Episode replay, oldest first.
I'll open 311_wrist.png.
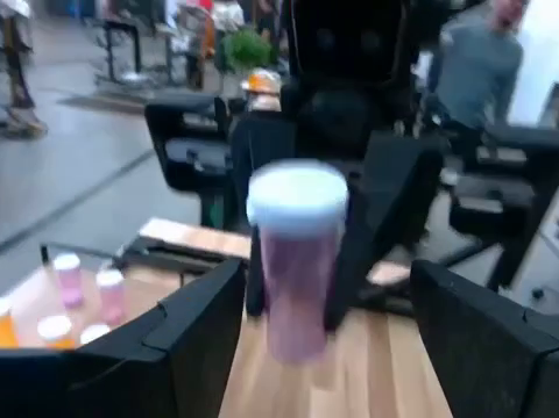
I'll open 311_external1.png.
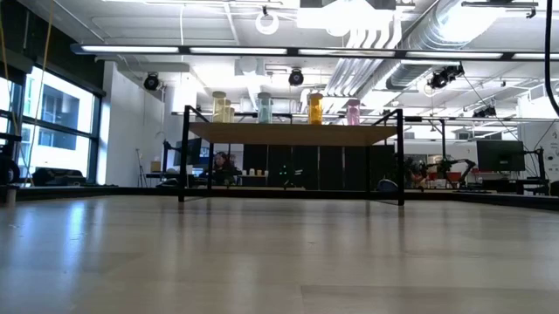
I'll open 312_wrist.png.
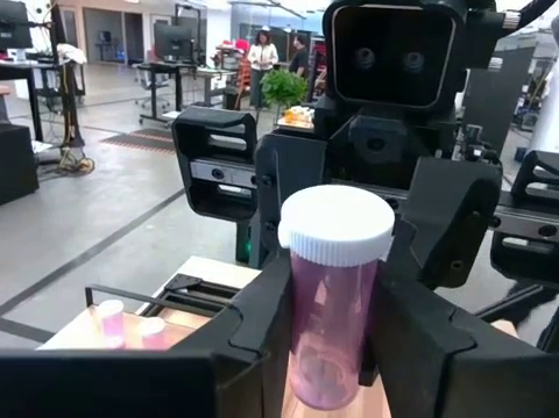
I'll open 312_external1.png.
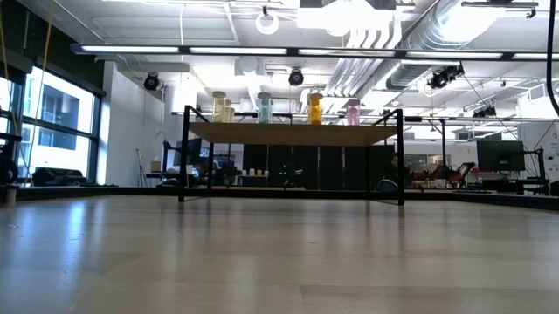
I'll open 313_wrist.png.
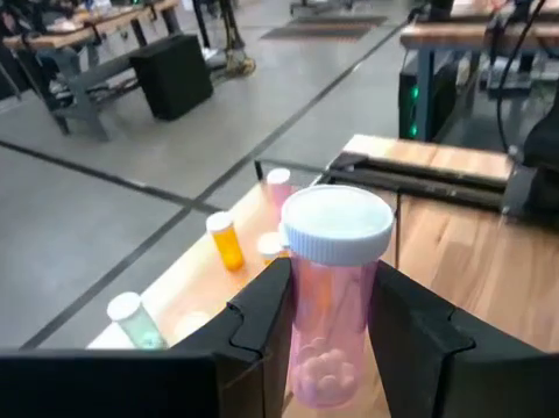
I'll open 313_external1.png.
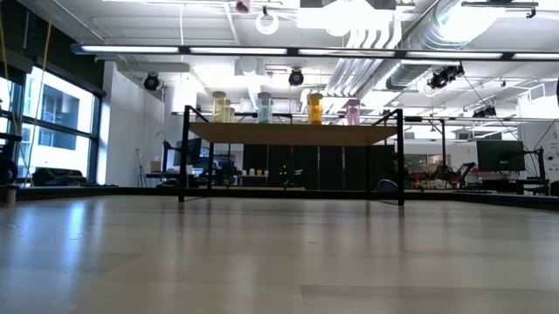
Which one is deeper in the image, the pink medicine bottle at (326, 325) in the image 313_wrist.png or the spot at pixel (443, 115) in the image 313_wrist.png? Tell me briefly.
The spot at pixel (443, 115) in the image 313_wrist.png, I'd say.

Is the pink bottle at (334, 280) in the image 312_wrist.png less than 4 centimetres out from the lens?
no

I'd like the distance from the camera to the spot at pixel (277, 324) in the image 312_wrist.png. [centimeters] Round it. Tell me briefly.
About 7 centimetres from the camera.

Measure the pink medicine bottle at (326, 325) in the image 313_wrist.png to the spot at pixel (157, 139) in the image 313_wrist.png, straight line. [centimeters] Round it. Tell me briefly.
319 centimetres

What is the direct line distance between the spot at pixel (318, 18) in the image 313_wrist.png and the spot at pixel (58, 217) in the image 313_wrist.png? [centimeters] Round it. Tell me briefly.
About 425 centimetres, straight-line.

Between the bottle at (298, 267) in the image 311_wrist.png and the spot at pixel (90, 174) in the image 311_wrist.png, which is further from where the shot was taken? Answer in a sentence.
It's the spot at pixel (90, 174) in the image 311_wrist.png.

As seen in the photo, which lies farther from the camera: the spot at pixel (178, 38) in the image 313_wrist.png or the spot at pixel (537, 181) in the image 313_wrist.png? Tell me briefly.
Probably the spot at pixel (178, 38) in the image 313_wrist.png.

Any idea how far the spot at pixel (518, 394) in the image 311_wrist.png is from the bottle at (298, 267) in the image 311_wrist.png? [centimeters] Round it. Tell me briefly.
Roughly 6 centimetres in a straight line.

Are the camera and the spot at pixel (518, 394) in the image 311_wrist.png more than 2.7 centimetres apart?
yes

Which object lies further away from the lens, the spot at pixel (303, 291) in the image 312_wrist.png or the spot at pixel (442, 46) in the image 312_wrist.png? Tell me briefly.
The spot at pixel (442, 46) in the image 312_wrist.png, by depth.

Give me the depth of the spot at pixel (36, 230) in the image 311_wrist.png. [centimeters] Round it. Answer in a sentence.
The camera is 232 centimetres from the spot at pixel (36, 230) in the image 311_wrist.png.

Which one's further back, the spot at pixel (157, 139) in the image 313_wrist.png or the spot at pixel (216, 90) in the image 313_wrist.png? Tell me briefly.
The spot at pixel (216, 90) in the image 313_wrist.png, I'd say.

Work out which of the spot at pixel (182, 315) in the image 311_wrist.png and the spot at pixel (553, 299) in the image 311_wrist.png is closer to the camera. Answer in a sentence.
The spot at pixel (182, 315) in the image 311_wrist.png is in front.

